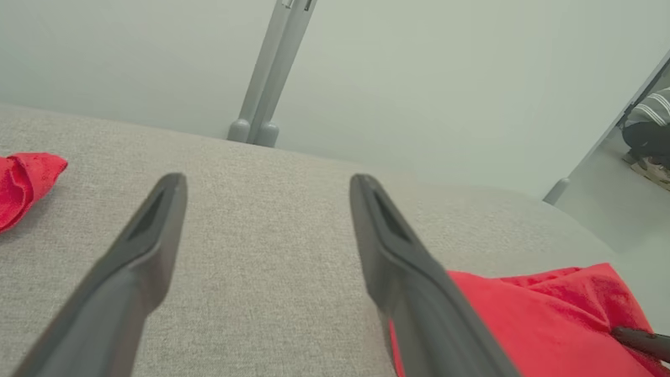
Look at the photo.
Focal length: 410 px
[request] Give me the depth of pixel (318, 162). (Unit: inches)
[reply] About 18.5 inches from the camera.
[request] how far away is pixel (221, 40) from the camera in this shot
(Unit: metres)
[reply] Close to 0.637 metres.
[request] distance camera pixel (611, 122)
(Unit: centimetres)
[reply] 119.8 centimetres or so.
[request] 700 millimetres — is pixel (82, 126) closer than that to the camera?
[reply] yes
